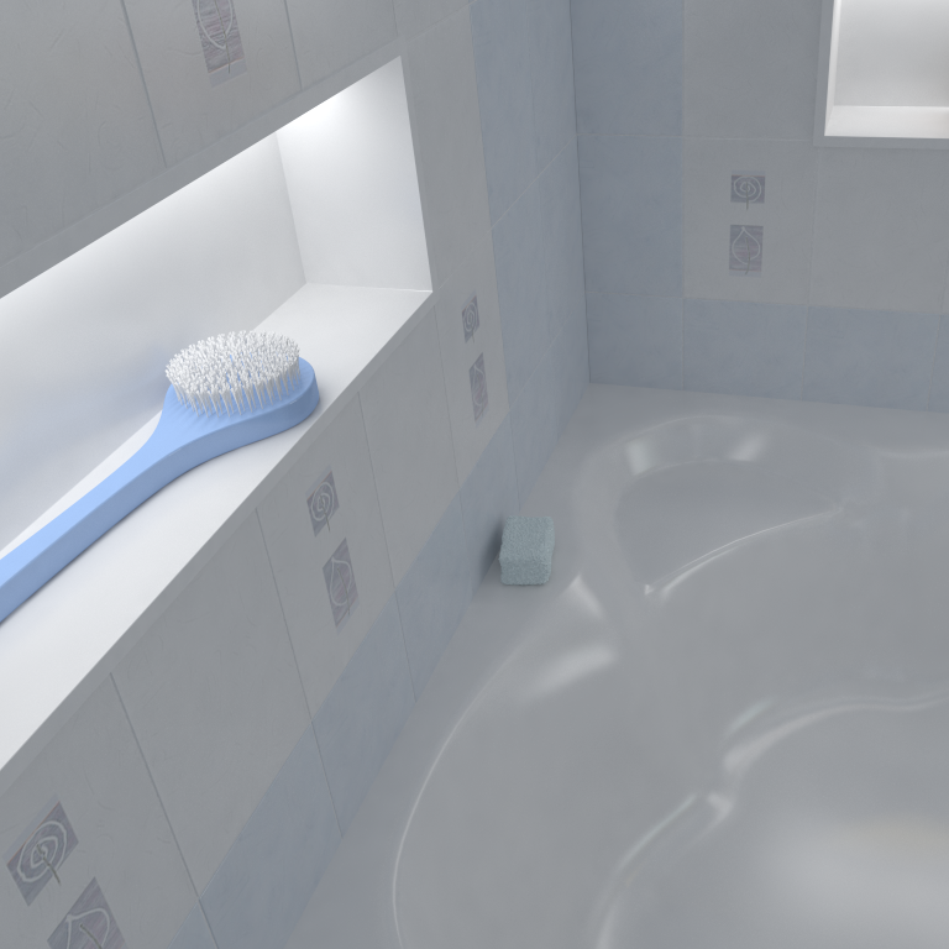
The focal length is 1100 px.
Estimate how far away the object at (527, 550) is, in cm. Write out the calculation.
Opposite edges: (525, 516), (525, 586)
Real span: about 12.1 cm
Span in the image = 586 - 516 = 70 px
Depth = focal length * real span / span in the image = 1100 * 12.1 / 70 = 190.1 cm
